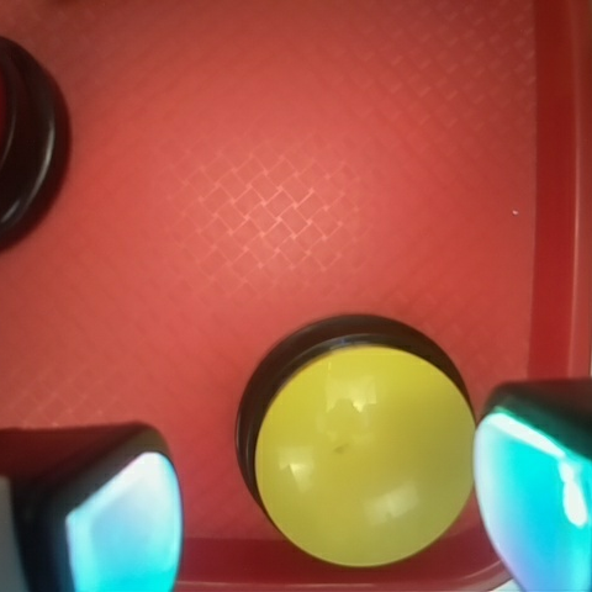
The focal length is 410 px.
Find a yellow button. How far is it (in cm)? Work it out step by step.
Position in the image: (364, 449)
Endpoints: (364, 345), (364, 565)
Size in the image = 565 - 345 = 220 px
Physical size ~ 7.0 cm
Distance = focal length * physical size / size in the image = 410 * 7.0 / 220 = 13.0 cm
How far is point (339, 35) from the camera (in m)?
0.157
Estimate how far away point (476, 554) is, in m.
0.155
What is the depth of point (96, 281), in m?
0.149
